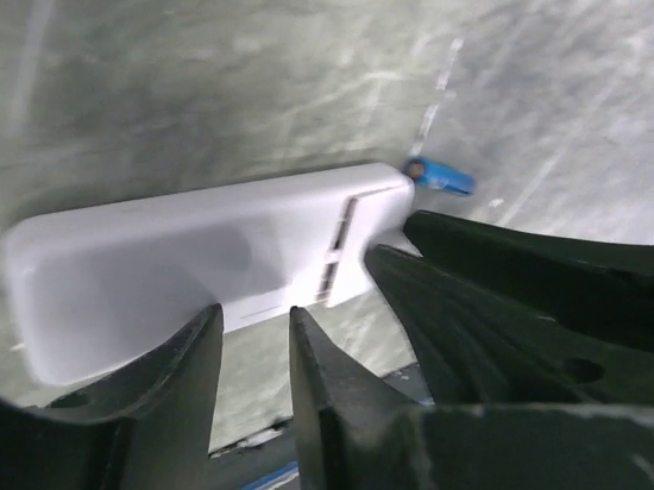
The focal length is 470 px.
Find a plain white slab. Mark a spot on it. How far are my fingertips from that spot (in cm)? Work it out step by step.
Where the fingertips would meet: pixel (253, 315), depth ≈ 14.9 cm
Plain white slab: pixel (105, 280), depth ≈ 11.8 cm
Forward = object depth − fingertip depth = 11.8 − 14.9 = -3.1 cm
Right of the fingertips ≈ -3.7 cm
Down from the fingertips ≈ -1.3 cm
Total distance = √(forward² + right² + down²) = √((-3.1)² + (-3.7)² + (-1.3)²) = 5.0 cm
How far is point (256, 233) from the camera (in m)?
0.139
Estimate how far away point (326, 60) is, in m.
0.136
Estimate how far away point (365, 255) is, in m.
0.173
